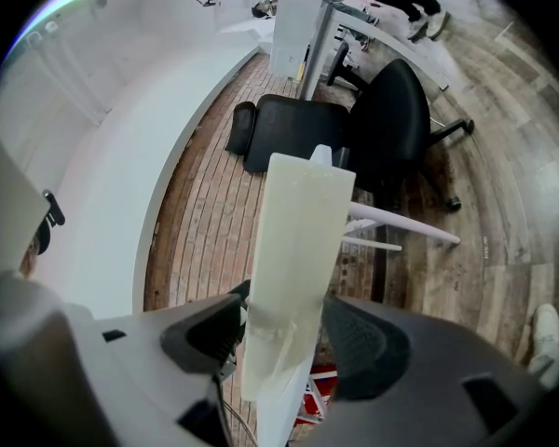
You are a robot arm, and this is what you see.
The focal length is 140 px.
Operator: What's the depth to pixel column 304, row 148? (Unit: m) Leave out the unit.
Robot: 0.691
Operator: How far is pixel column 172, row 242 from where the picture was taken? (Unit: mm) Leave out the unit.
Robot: 665
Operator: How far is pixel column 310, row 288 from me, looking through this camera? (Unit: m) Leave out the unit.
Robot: 0.090
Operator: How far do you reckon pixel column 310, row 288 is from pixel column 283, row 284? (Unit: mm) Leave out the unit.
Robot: 19
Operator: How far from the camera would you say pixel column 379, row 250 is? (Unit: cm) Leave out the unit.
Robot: 74.0
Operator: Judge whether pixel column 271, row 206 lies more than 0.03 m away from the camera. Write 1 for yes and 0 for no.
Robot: 1
